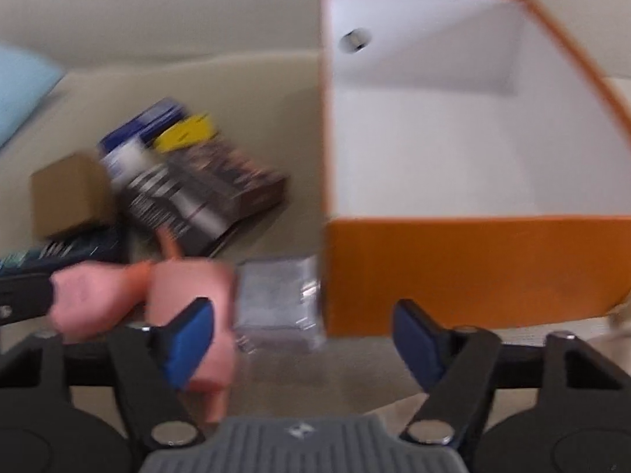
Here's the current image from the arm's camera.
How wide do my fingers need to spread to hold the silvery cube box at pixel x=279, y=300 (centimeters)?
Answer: 4.6 centimeters.
